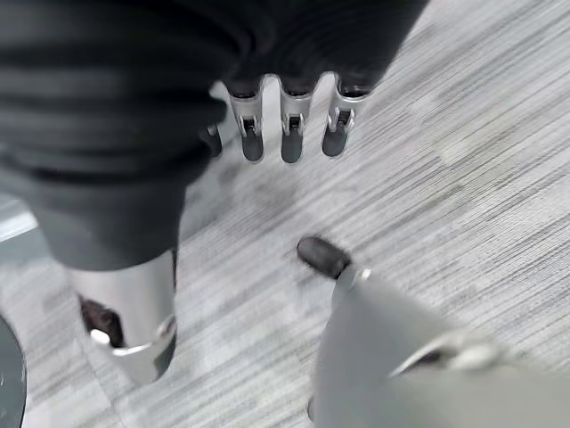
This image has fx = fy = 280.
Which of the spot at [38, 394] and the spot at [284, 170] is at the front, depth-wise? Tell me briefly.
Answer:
The spot at [284, 170], it seems.
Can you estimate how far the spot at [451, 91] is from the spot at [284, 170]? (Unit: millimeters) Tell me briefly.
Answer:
About 368 millimeters.
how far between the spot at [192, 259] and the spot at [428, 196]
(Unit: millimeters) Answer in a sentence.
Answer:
They're about 522 millimeters apart.
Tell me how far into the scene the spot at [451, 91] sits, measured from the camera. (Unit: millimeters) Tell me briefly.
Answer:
Approximately 566 millimeters.
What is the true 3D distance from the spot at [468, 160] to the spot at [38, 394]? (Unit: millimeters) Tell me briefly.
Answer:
About 1156 millimeters apart.
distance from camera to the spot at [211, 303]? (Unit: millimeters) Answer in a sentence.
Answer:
It's roughly 640 millimeters from the lens.
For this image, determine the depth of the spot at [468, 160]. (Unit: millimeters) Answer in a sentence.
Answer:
I'd estimate 563 millimeters.
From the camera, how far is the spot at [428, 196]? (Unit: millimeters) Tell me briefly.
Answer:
Estimated at 573 millimeters.
